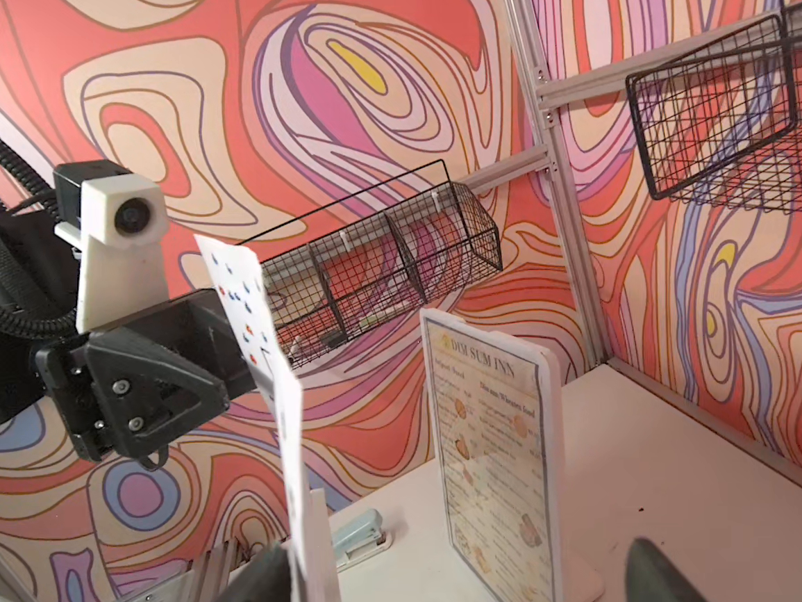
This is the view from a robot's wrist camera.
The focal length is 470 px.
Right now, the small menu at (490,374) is 35.1 cm from the gripper tips.
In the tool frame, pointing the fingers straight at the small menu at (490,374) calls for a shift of 2.5 cm right and 17.0 cm down.
